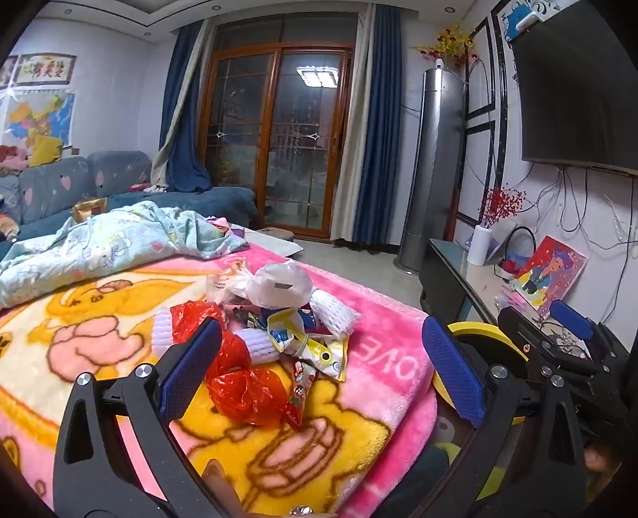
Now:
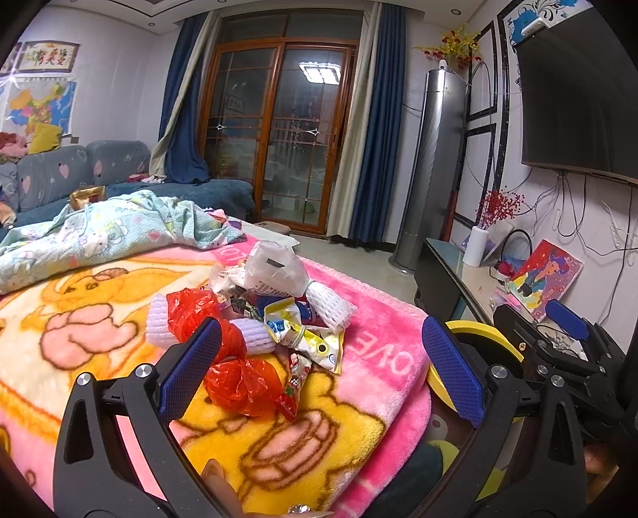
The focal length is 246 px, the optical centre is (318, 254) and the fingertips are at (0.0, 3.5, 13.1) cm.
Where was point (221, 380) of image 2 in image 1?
[226, 390]
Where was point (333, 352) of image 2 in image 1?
[337, 360]
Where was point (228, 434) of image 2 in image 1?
[234, 443]
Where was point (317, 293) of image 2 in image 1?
[320, 301]
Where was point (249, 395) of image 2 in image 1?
[254, 405]
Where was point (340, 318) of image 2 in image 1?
[343, 324]
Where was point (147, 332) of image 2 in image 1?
[153, 345]
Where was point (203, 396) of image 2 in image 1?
[209, 405]
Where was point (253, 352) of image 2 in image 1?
[257, 361]
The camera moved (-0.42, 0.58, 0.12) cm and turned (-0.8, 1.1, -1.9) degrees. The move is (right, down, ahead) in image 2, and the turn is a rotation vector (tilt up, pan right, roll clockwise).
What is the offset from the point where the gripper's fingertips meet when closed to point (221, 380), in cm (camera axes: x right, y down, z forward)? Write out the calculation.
In image 1: (226, 390)
Lens distortion: too large to triangulate
Depth ≈ 17.8 cm
Right of the camera ≈ -8.3 cm
Down from the camera ≈ 10.8 cm
From the fingertips = (right, down, depth) - fingertips = (-8.3, 10.8, 17.8) - (0.0, 3.5, 13.1) = (-8.3, 7.3, 4.7) cm
Is that point where the fingertips would close? no
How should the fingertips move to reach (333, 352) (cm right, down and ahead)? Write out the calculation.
In image 1: (337, 360)
Lens distortion: small
With the camera's turn undone = (337, 360) rotated by (0.8, -1.1, 1.9) degrees = (329, 356)
Parallax in x = 329 - 333 = -4 px, too small to triangulate
Depth ≈ 26.4 cm
Right of the camera ≈ 1.7 cm
Down from the camera ≈ 11.3 cm
From the fingertips = (right, down, depth) - fingertips = (1.7, 11.3, 26.4) - (0.0, 3.5, 13.1) = (1.7, 7.8, 13.3) cm
Is that point where the fingertips would close? no
